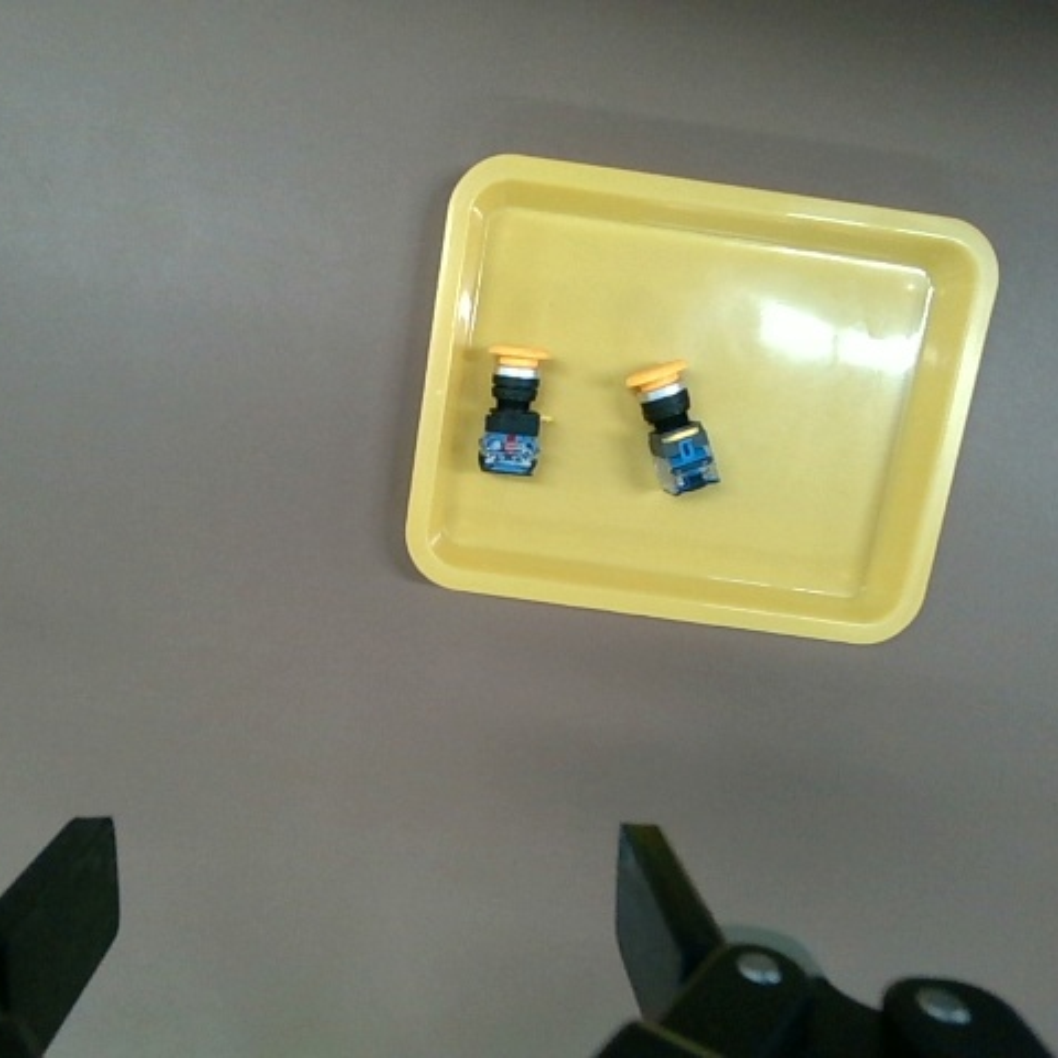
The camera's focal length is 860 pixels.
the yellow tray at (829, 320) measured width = 33 cm
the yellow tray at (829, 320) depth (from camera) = 54 cm
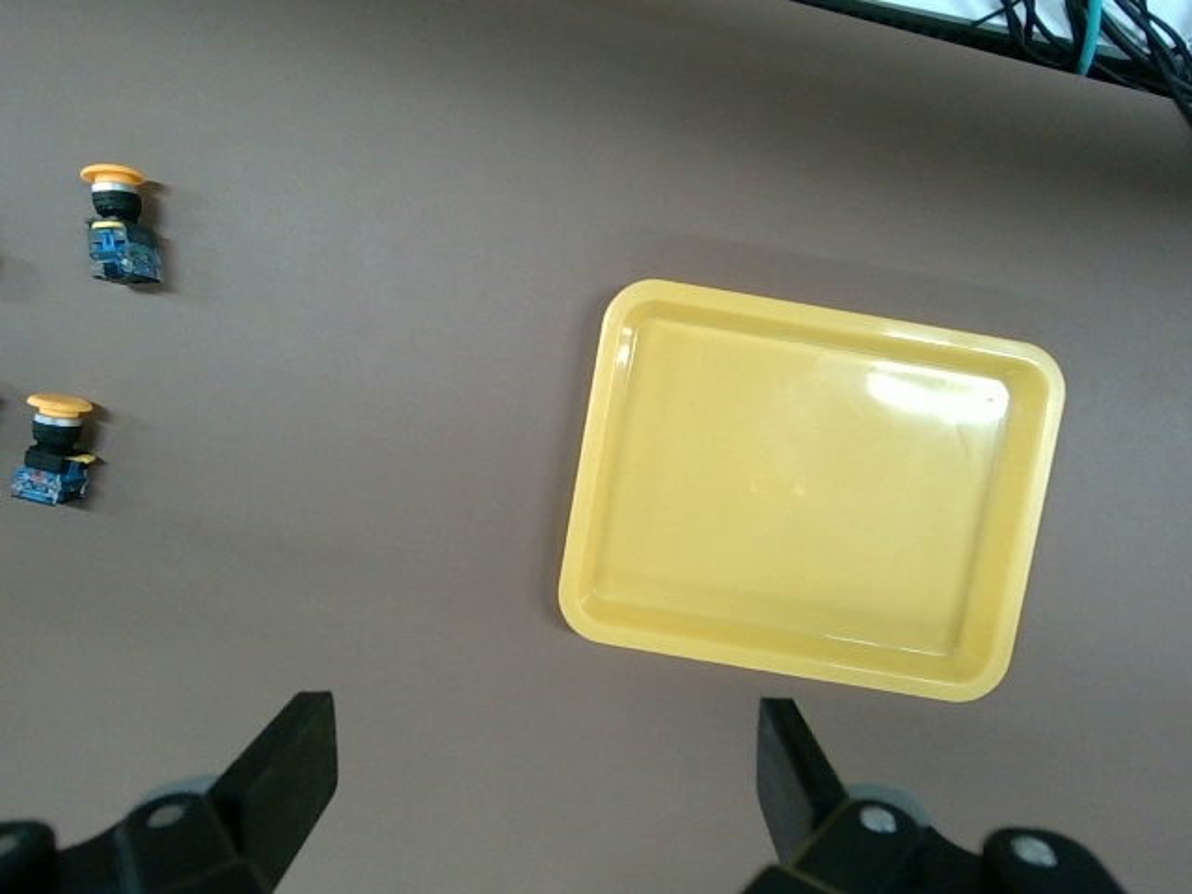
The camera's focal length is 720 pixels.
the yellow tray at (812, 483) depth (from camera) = 54 cm
